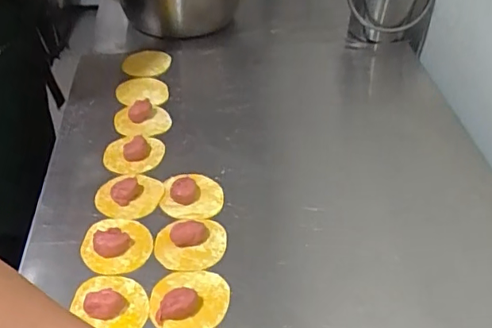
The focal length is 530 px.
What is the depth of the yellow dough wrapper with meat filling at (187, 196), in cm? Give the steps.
Endpoints: (159, 203), (224, 203)
True span ≈ 8.4 cm
Span in the image = 224 − 159 = 65 px
Depth = focal length × true span ÷ span in the image = 530 × 8.4 ÷ 65 = 68.5 cm
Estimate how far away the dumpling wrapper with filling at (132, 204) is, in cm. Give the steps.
Endpoints: (94, 196), (163, 196)
True span ≈ 9.0 cm
Span in the image = 163 − 94 = 69 px
Depth = focal length × true span ÷ span in the image = 530 × 9.0 ÷ 69 = 69.1 cm
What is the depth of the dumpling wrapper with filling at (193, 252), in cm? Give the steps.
Endpoints: (153, 246), (227, 246)
True span ≈ 8.6 cm
Span in the image = 227 − 153 = 74 px
Depth = focal length × true span ÷ span in the image = 530 × 8.6 ÷ 74 = 61.6 cm
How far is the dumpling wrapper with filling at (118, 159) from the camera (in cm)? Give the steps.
Endpoints: (103, 154), (164, 154)
True span ≈ 8.8 cm
Span in the image = 164 − 103 = 61 px
Depth = focal length × true span ÷ span in the image = 530 × 8.8 ÷ 61 = 76.5 cm
